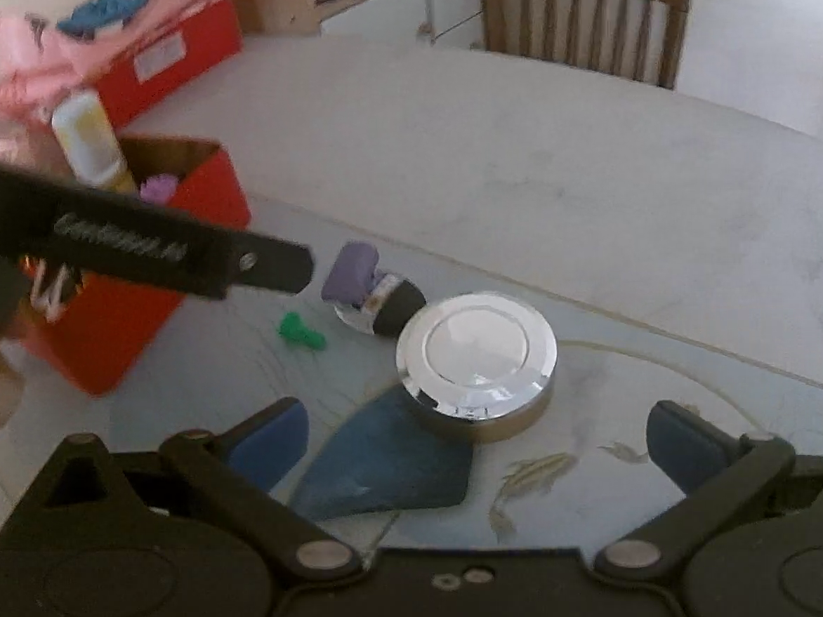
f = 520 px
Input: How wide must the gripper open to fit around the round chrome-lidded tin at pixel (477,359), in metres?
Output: My estimate is 0.08 metres.
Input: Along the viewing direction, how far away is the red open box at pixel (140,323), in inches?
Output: Its depth is about 11 inches.
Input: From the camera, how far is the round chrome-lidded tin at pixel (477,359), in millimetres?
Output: I'd say 240 millimetres.
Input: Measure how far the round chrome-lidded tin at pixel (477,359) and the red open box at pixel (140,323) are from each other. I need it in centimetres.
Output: They're about 21 centimetres apart.
